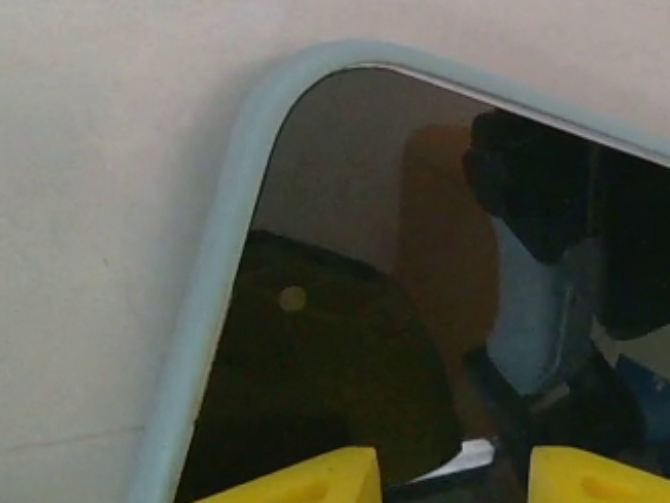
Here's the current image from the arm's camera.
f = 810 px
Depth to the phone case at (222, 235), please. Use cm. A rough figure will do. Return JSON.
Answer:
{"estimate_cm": 9}
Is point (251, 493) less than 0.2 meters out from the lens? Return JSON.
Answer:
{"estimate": true}
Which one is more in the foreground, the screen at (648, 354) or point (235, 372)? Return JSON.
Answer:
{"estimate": "point (235, 372)"}
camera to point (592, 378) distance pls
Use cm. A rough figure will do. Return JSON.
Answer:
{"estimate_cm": 12}
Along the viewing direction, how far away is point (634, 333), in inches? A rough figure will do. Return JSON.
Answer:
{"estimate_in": 5}
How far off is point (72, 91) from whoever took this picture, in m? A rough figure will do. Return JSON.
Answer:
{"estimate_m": 0.09}
